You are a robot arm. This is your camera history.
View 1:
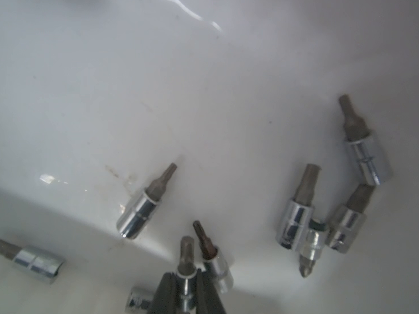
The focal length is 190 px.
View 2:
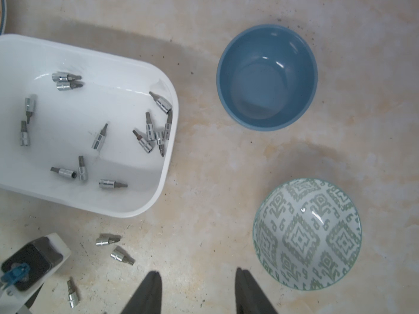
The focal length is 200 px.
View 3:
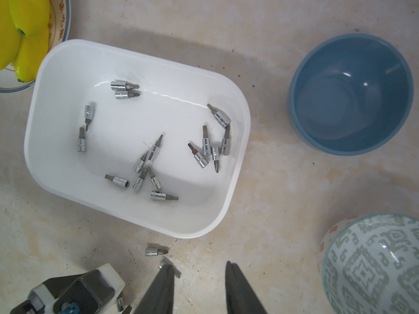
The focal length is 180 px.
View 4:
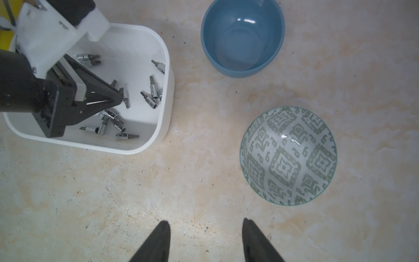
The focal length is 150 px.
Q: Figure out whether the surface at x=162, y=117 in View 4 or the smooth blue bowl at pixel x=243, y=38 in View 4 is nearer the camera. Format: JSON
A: {"value": "surface at x=162, y=117 in View 4"}
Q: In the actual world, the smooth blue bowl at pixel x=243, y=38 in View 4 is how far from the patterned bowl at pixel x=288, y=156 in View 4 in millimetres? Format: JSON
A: {"value_mm": 192}
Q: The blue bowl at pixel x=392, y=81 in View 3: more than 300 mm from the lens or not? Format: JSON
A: {"value": false}
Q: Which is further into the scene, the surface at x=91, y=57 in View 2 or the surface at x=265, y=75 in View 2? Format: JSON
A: {"value": "surface at x=265, y=75 in View 2"}
